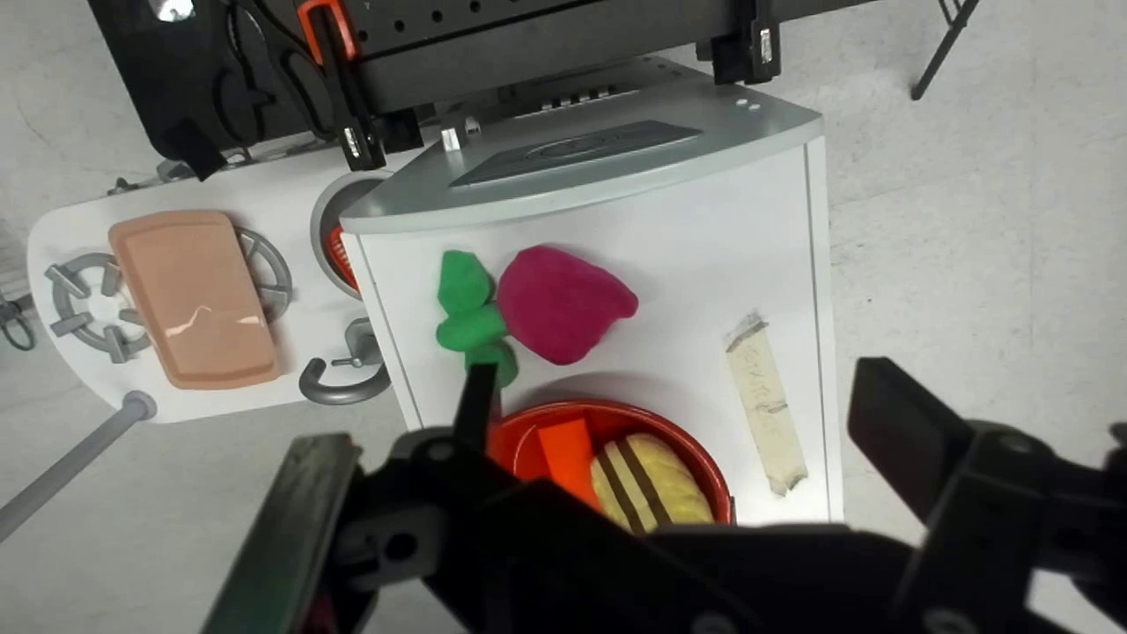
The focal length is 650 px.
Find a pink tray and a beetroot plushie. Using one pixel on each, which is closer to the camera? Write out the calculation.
Pink tray: pixel (198, 299), depth: about 76.9 cm
Beetroot plushie: pixel (564, 303), depth: about 31.2 cm
Compare the depths: 31.2 < 76.9
Closer: beetroot plushie
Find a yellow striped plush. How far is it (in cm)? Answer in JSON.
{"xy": [646, 485], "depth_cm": 34.9}
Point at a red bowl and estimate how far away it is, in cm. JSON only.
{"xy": [633, 412], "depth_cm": 34.5}
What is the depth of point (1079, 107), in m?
1.05
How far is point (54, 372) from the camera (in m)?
1.40
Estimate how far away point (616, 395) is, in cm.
37.9
